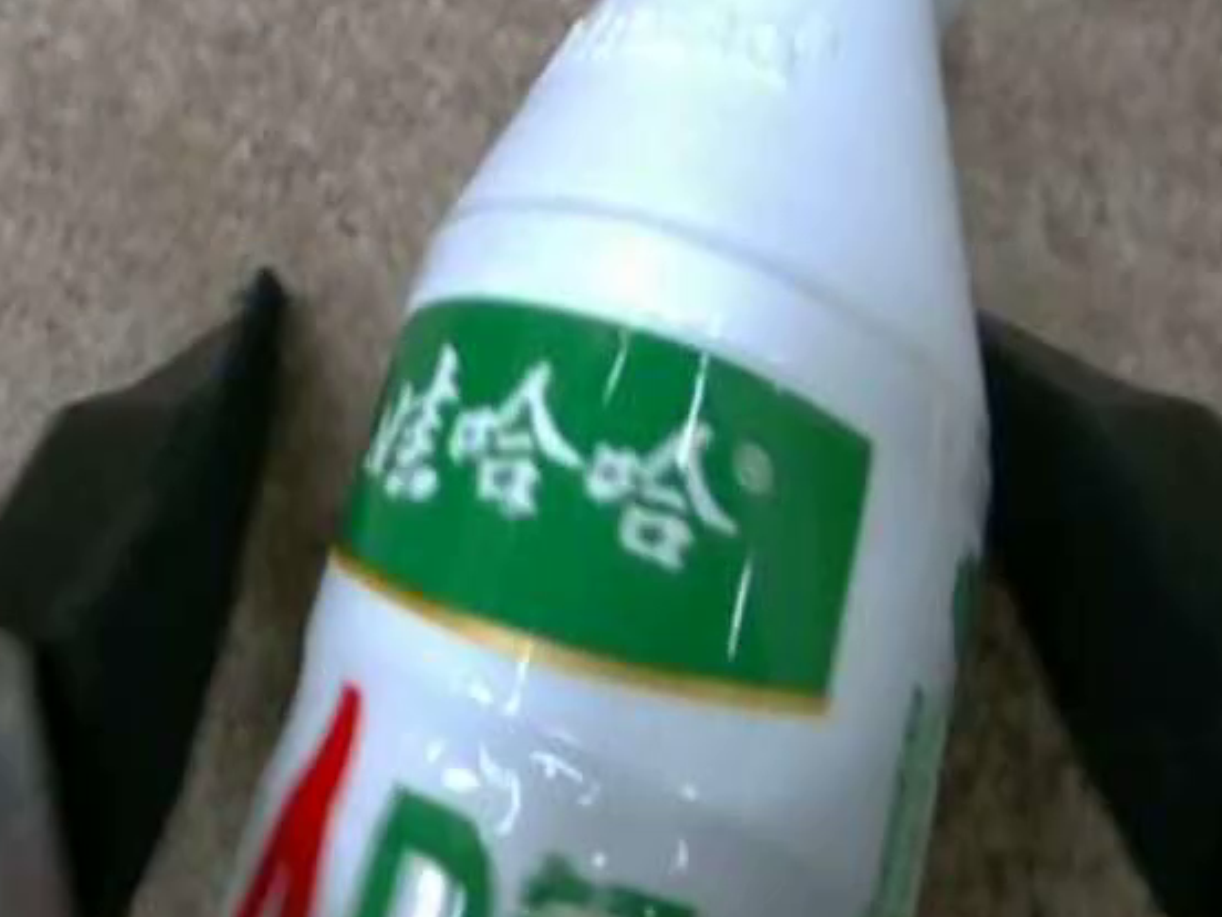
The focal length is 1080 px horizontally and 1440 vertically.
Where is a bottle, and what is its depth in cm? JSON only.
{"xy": [598, 798], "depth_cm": 8.2}
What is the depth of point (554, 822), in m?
0.082
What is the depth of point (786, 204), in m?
0.096
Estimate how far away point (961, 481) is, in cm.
10.2
